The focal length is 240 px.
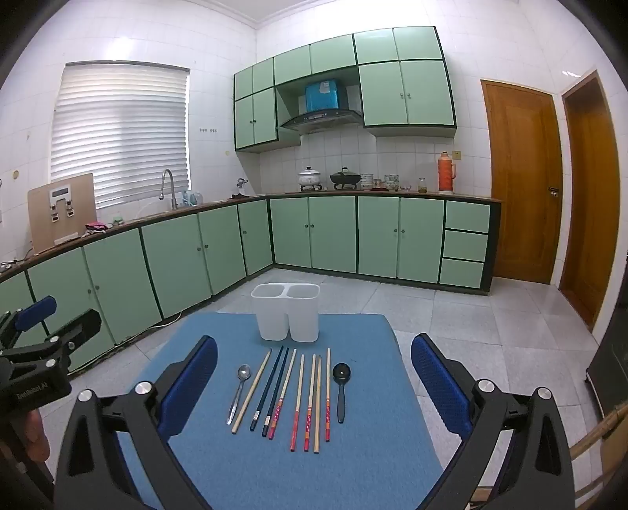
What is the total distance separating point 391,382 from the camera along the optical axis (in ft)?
1.325

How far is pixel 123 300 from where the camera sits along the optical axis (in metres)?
1.197

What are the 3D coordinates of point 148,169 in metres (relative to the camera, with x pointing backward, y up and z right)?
(-1.655, 0.877, -1.485)

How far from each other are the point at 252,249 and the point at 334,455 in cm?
214.8

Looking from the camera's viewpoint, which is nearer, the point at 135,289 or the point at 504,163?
the point at 135,289

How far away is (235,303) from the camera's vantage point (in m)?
1.852

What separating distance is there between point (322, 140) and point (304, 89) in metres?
0.651

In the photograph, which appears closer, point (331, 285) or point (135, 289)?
point (135, 289)

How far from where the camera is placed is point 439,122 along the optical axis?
146.4 cm

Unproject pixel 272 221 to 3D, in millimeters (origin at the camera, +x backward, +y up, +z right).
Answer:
(-2455, 478, -434)

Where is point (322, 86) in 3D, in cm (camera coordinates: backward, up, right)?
(-192.7, 182.8, 8.9)

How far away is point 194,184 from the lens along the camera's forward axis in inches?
84.27

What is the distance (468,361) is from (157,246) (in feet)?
6.664

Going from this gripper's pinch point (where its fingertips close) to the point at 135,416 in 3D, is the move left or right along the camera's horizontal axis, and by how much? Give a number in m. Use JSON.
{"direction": "left", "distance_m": 0.057}

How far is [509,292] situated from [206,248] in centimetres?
263.9

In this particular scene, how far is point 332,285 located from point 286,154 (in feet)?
5.712

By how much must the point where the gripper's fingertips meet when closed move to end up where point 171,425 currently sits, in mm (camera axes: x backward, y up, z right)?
(69, -19, -51)

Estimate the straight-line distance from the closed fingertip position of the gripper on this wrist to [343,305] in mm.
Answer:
1645

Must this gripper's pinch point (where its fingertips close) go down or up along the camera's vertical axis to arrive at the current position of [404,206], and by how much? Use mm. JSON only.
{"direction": "up", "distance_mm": 519}

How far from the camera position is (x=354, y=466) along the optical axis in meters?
0.248

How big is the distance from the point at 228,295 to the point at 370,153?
1964mm

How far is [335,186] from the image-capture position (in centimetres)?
227.0

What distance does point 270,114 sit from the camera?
84.64 inches

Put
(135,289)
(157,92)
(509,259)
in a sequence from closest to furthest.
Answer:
(135,289) < (157,92) < (509,259)

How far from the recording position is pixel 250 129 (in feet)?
7.641

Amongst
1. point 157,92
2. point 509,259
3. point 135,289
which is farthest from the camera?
point 509,259

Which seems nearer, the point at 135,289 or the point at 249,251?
the point at 135,289
